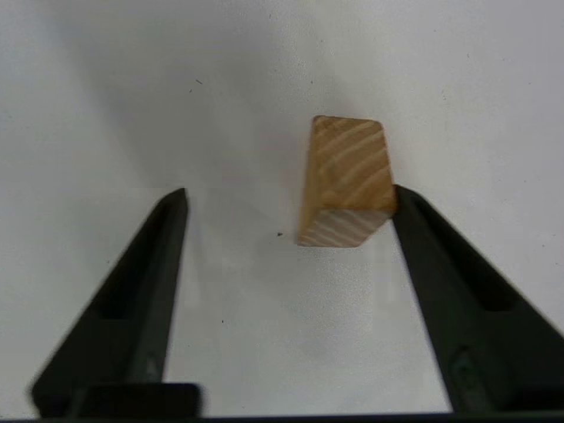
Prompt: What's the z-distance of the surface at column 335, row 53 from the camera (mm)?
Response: 127 millimetres

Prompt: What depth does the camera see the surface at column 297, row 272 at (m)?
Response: 0.152 metres

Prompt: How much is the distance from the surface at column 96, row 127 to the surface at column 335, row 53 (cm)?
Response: 8.2 centimetres

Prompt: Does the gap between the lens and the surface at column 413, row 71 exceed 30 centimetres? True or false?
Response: false

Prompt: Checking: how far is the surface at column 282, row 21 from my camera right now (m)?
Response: 0.121 metres

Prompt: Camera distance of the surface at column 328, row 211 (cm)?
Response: 11.1 centimetres

